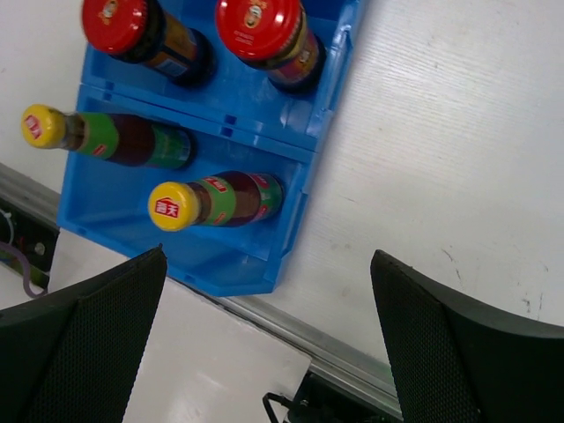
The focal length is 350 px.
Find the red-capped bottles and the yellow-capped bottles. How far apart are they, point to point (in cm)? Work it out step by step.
Red-capped bottles: at (258, 26), depth ≈ 25.2 cm
Yellow-capped bottles: at (215, 201), depth ≈ 25.9 cm
Gap in the image plane ≈ 13.2 cm
Depth gap = 25.9 − 25.2 = 0.7 cm
Straight-line distance = √(gap in the image plane² + depth gap²) = √(13.2² + 0.7²) = 13.2 cm
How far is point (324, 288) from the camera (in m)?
0.40
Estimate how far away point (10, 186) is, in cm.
54.0
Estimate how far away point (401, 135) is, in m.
0.36
